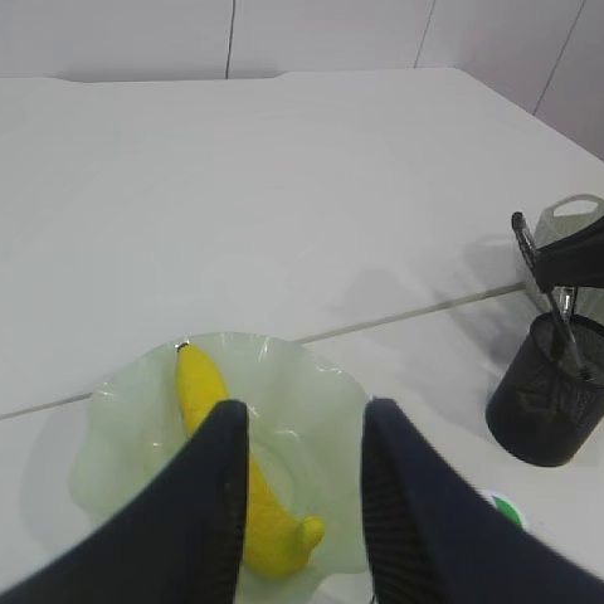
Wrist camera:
The TCP reaches the banana at (278, 541) after a tool-frame translation of one centimetre to the left, twenty centimetres down and nineteen centimetres forward.
